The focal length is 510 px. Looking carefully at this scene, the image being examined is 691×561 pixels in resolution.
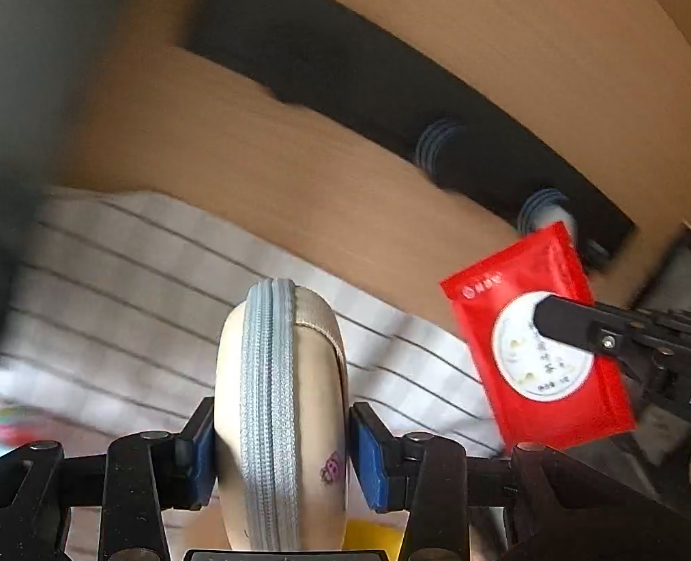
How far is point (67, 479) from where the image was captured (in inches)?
3.13

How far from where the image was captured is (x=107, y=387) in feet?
1.243

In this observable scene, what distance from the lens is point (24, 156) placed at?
0.231 metres

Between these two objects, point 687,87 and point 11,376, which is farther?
point 687,87

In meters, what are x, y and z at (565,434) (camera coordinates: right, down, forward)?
(0.111, 0.075, 0.228)

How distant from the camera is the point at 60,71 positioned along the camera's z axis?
21.6 cm

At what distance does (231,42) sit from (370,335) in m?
0.278

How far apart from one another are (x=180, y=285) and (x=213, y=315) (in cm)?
3.9

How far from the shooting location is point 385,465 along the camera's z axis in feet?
0.327

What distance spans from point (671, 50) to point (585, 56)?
0.135 m

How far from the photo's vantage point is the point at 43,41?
0.673 ft

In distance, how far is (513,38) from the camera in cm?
36.9

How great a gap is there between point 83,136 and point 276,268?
0.195 meters

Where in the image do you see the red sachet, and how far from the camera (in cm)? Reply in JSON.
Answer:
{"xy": [538, 345], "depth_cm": 23.0}

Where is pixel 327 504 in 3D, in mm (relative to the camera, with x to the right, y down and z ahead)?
(-3, 54, 115)

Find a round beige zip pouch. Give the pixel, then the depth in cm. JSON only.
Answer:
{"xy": [279, 420], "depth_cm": 11.4}

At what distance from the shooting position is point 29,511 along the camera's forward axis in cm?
6.0

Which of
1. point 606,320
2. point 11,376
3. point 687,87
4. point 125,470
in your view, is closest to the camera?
point 125,470

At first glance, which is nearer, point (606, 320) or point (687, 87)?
point (606, 320)

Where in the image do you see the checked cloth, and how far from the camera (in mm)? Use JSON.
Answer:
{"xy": [159, 277], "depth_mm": 409}
